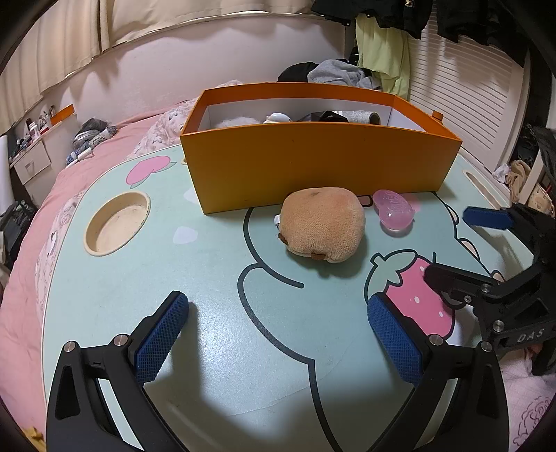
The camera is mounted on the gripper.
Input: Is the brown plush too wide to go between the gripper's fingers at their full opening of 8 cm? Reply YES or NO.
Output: NO
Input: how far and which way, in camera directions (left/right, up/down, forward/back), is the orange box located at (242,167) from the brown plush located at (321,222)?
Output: left: 4.6 cm, up: 3.7 cm, forward: 2.0 cm
